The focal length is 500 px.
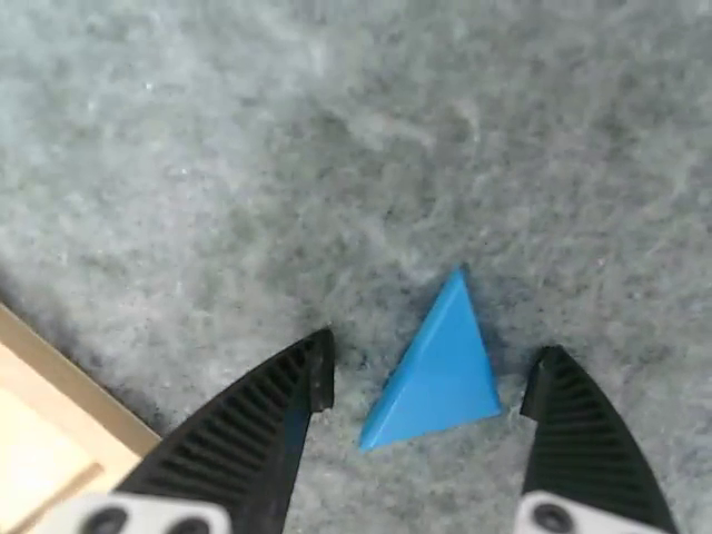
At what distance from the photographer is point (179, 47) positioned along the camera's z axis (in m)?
0.100

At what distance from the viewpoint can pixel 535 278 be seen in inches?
4.47

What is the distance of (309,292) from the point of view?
11.7cm

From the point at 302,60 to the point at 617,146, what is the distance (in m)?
0.066

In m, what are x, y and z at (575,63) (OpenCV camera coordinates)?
(0.043, -0.038, 0.098)

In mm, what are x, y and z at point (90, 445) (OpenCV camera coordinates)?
(-66, 46, 128)

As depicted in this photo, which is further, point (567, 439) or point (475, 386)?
point (475, 386)

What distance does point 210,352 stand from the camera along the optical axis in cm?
12.4

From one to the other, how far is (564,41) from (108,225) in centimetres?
10.3

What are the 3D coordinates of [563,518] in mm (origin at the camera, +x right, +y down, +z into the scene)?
(30, 37, 72)

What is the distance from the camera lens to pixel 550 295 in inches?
4.52

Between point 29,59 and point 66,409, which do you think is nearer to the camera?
point 29,59

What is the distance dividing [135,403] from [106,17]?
0.297 feet

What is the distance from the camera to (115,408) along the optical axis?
129 mm

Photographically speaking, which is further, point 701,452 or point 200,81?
point 701,452

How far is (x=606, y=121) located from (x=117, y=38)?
0.323 ft

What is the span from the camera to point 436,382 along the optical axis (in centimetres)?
11.6

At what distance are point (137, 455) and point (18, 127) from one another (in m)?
0.082

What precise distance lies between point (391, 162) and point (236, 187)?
0.034 meters

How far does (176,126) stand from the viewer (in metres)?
0.106

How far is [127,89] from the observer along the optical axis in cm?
10.3
